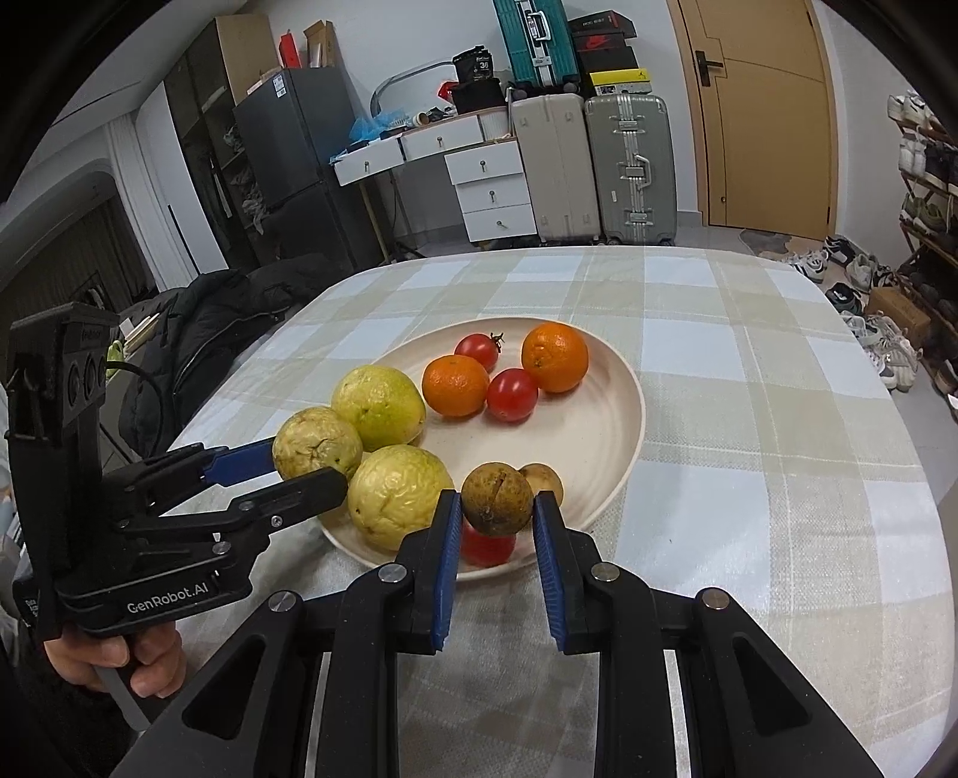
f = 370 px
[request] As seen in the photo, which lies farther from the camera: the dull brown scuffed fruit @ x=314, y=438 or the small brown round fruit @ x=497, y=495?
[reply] It would be the dull brown scuffed fruit.
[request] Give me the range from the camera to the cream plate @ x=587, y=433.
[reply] Somewhere near 0.201 metres.
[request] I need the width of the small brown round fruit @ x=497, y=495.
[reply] It's about 0.023 metres across.
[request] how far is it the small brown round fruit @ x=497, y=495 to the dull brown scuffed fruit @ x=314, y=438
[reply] The distance is about 0.101 metres.
